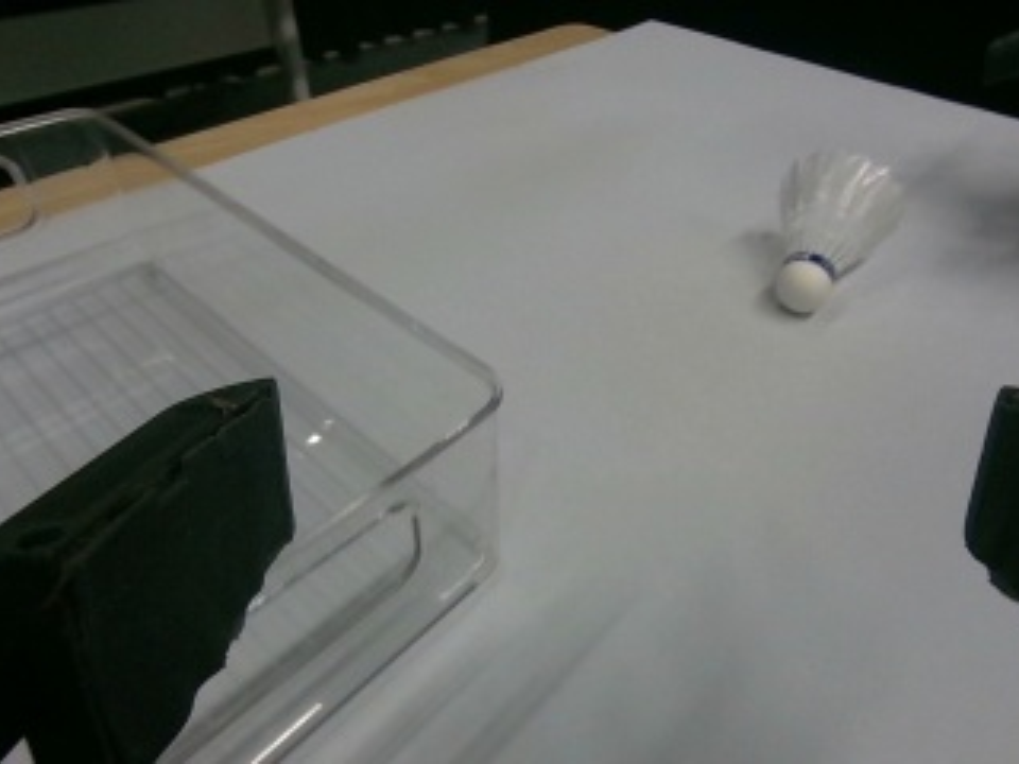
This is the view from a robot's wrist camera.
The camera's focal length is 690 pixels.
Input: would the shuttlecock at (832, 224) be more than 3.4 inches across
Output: No
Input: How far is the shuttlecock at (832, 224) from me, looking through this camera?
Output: Its depth is about 13.2 inches.
